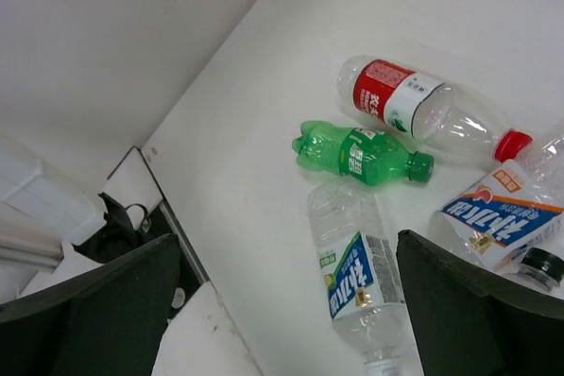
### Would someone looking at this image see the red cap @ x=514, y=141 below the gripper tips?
No.

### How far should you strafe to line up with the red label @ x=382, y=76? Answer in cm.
It's 9.5 cm right.

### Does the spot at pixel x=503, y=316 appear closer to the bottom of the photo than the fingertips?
Yes.

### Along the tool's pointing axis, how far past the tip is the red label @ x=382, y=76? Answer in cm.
About 27.8 cm, forward only.

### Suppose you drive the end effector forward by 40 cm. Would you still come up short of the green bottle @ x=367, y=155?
No.

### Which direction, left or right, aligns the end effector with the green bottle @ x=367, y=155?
The answer is right.

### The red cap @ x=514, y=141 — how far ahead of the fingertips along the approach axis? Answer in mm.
160 mm ahead.

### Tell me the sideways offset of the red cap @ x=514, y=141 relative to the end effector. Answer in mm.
Best guess: 193 mm right.

